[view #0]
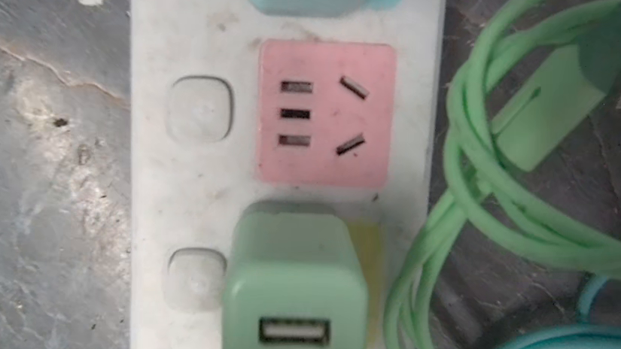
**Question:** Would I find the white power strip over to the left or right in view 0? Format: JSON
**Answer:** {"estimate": "left"}

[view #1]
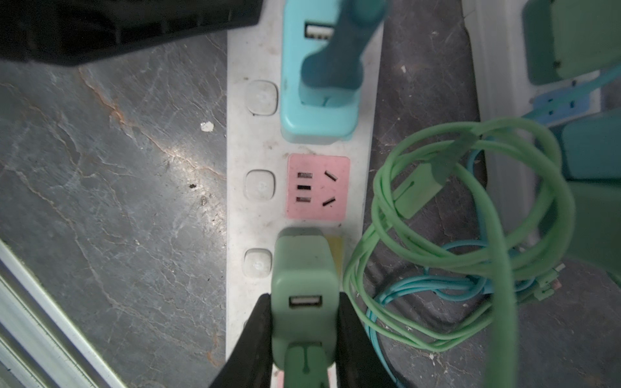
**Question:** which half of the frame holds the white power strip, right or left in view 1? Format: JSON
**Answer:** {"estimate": "right"}

